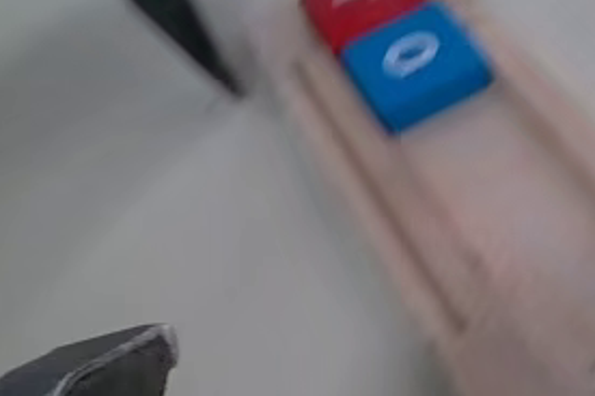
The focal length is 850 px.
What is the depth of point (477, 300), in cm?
18.7
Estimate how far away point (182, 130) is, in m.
0.249
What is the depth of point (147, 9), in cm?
23.8
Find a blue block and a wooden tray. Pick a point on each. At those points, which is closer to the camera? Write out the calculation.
Blue block: at (412, 67), depth: about 22.5 cm
Wooden tray: at (565, 300), depth: about 18.1 cm
Depths: 18.1 < 22.5
Answer: wooden tray
